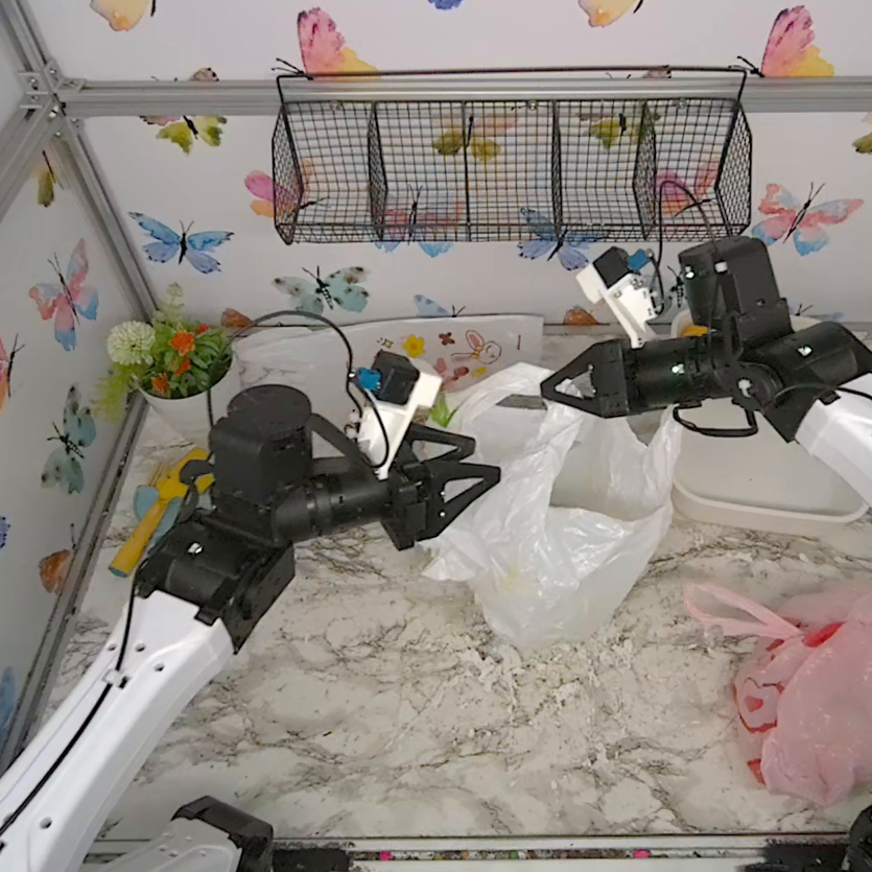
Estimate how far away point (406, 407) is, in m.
0.594
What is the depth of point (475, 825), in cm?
79.6
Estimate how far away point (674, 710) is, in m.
0.869
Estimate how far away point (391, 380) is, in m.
0.577
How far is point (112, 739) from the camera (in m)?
0.444
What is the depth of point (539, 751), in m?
0.840
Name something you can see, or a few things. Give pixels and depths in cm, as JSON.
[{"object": "potted flower plant", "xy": [179, 367], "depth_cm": 99.1}, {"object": "black wire basket", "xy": [382, 155], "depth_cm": 99.8}]
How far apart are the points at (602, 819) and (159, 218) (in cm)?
95.9
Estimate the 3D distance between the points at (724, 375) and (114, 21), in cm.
80.1
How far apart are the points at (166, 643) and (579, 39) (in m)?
0.768
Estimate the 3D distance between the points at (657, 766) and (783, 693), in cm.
16.0
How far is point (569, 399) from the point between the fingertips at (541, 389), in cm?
3.8
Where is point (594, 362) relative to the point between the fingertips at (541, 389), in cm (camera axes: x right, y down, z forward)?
4.4, -2.2, -4.8
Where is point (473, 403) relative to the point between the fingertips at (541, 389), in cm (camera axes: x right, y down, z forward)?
-6.5, 1.4, 2.7
